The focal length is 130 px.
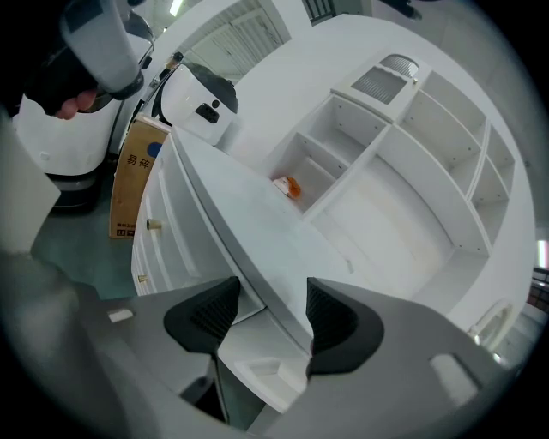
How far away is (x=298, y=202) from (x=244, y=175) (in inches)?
15.94

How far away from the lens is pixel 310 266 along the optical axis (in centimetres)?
18.9

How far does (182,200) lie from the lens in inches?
5.06

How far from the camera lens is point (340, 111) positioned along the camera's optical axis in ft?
1.476

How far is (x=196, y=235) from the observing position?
116mm

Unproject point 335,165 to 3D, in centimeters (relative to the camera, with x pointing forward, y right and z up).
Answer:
(45.6, 24.0, 19.7)

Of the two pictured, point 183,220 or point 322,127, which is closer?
point 183,220

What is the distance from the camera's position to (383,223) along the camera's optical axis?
502 mm

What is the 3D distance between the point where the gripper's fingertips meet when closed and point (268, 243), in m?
0.034

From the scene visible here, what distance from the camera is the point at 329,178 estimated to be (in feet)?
2.022

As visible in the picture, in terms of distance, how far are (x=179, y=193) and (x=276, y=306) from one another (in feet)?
0.511

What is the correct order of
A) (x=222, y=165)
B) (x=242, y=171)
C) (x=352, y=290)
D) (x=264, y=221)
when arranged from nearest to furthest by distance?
(x=352, y=290) → (x=264, y=221) → (x=222, y=165) → (x=242, y=171)

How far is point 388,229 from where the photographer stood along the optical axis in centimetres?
49.1

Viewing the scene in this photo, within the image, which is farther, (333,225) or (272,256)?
(333,225)

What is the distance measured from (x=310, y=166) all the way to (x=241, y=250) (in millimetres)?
664

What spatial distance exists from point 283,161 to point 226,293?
0.577m

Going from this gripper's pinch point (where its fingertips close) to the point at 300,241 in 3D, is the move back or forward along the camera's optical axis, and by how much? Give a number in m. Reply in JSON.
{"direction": "forward", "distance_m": 0.143}

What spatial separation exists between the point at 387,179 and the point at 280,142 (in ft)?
1.771

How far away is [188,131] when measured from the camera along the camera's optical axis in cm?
60.5

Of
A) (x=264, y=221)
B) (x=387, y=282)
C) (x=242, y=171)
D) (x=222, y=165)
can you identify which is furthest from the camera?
(x=387, y=282)

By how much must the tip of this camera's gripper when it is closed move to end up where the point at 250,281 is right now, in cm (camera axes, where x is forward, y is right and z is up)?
(0.5, -1.4, -0.7)

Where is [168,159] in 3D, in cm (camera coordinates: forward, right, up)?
(15.2, -15.6, 8.4)

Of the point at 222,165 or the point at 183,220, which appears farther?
the point at 222,165

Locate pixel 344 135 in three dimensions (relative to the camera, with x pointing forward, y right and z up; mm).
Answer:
(585, 381, 438)

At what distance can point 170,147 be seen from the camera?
16.1cm

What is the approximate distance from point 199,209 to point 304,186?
2.032 feet

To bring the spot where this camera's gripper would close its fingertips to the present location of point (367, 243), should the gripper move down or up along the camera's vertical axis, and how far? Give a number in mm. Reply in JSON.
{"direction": "down", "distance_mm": 71}
